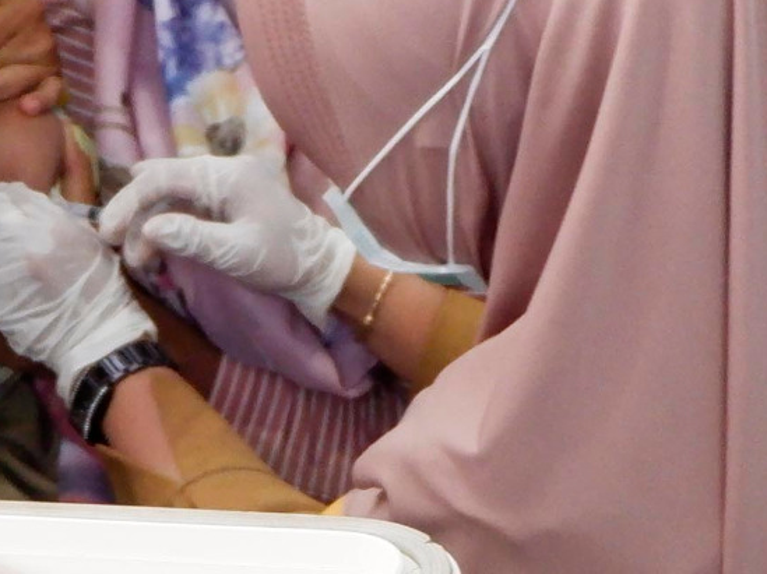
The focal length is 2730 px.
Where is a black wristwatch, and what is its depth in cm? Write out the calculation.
Location: (106, 383)
Edges: (73, 421), (151, 340)
Size in pixels = sqrt((151 - 73)^2 + (421 - 340)^2) = 112 px
True size ≈ 5.5 cm
Depth = focal length * true size / size in pixels = 2730 * 5.5 / 112 = 134.1 cm
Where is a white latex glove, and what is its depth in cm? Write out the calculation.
Location: (232, 228)
Edges: (120, 190), (348, 268)
Size in pixels = sqrt((348 - 120)^2 + (268 - 190)^2) = 241 px
True size ≈ 11.8 cm
Depth = focal length * true size / size in pixels = 2730 * 11.8 / 241 = 133.7 cm
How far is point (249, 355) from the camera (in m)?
1.399
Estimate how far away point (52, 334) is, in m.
1.335
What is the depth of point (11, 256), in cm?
132.5
